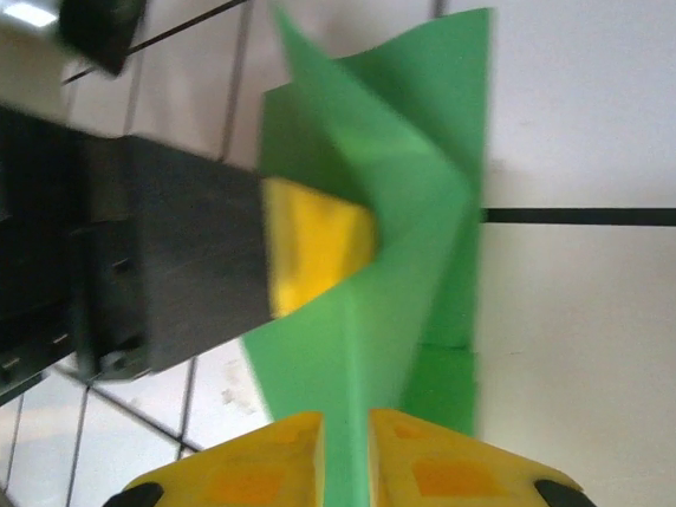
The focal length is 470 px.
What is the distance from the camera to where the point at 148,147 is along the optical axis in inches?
4.22

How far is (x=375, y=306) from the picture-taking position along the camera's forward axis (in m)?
0.14

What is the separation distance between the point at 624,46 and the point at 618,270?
2.07 inches

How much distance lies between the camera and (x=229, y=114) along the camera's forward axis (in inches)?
8.20

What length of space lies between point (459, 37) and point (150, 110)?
18.4cm

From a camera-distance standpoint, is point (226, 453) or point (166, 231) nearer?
point (226, 453)

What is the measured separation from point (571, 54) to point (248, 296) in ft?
0.33

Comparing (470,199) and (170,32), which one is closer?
(470,199)

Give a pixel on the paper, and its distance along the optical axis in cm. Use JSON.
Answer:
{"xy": [417, 176], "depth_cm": 13.7}

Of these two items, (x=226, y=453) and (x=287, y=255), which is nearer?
(x=226, y=453)

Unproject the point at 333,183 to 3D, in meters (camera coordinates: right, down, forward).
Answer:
(-0.001, -0.024, 0.162)

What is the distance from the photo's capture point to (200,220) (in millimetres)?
110

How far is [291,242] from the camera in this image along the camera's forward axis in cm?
11.4

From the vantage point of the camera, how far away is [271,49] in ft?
0.64

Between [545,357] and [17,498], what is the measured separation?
0.36m

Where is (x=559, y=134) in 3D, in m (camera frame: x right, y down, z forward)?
(0.055, -0.030, 0.117)

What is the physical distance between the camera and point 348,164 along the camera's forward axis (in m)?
0.15

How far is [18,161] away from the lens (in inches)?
3.78
